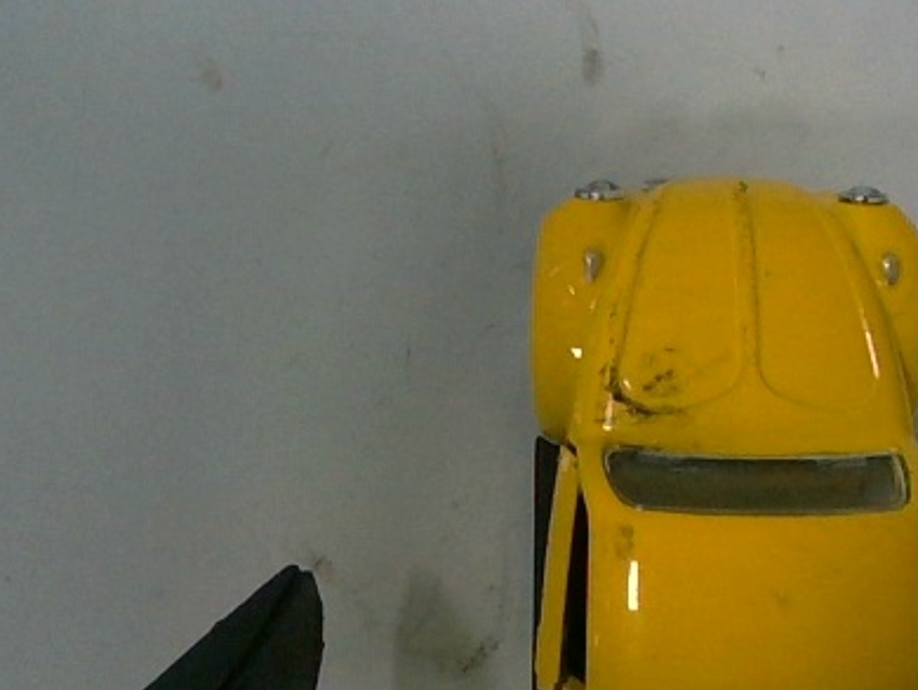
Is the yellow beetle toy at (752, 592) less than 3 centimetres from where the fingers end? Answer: Yep
